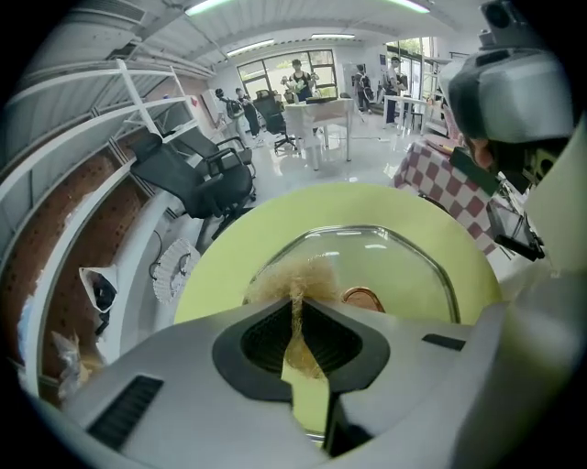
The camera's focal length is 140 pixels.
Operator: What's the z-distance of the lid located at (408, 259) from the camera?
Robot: 17.7 cm.
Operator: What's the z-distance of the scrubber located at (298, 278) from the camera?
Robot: 10.4 cm.
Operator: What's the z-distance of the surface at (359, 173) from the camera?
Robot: 162.8 cm.
